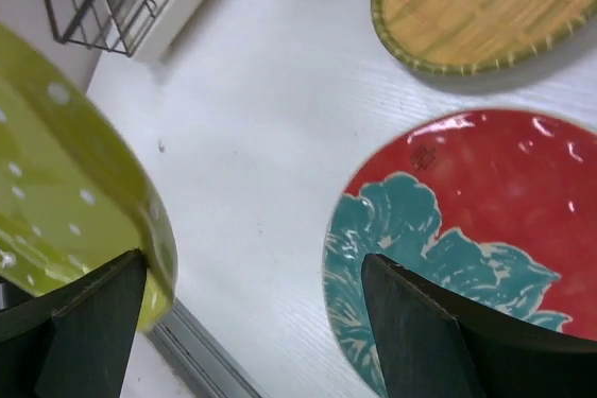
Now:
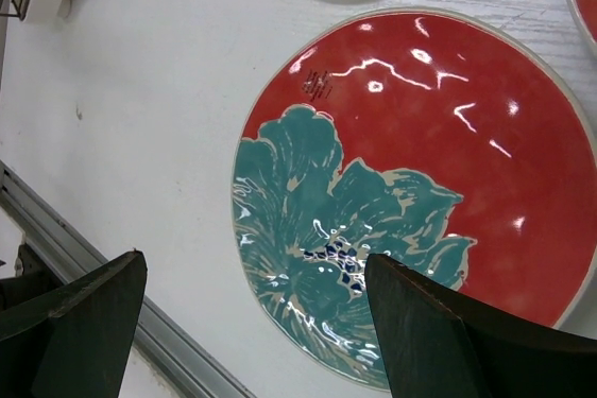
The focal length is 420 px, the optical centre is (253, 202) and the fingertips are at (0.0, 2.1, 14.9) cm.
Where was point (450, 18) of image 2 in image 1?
[568, 122]
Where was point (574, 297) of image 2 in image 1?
out of view
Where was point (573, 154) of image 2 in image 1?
out of view
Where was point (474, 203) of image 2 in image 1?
[572, 284]
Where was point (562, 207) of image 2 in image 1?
out of view
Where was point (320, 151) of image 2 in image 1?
[418, 216]
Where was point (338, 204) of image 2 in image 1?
[431, 266]
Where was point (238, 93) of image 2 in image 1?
[337, 154]
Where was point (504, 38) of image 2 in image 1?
out of view
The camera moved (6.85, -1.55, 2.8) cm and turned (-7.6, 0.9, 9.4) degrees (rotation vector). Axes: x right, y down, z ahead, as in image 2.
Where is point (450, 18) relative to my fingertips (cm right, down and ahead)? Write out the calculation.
Same point in image 1: (568, 122)
Lens distortion: small
Without the rotation = (568, 122) rotated by (7.6, -0.9, -9.4) degrees = (549, 12)
Parallax in x = 549 - 450 = 99 px
Pixels from centre = 549 - 253 = 296 px
Depth = (focal length · move right - pixels from centre · move ahead) / parallax = (420 · 6.85 - 296 · 2.8) / 99 = (2877 - 828.8) / 99 = 2048.2 / 99 = 20.7 cm
Right of the camera ≈ 9.9 cm
Down from the camera ≈ -9.2 cm
Offset = (right, down, depth) - fingertips = (9.9, -9.2, 20.7) - (0.0, 2.1, 14.9) = (9.9, -11.3, 5.8) cm
Would the fingertips close on that exact spot? no
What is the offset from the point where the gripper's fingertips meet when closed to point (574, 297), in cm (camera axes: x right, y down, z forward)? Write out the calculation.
Same point in image 1: out of view, so can't triangulate
Depth ≈ 17.8 cm
Right of the camera ≈ 13.8 cm
Down from the camera ≈ 4.1 cm
Offset = (right, down, depth) - fingertips = (13.8, 4.1, 17.8) - (0.0, 2.1, 14.9) = (13.8, 2.0, 2.9) cm
Would the fingertips close on that exact spot? no
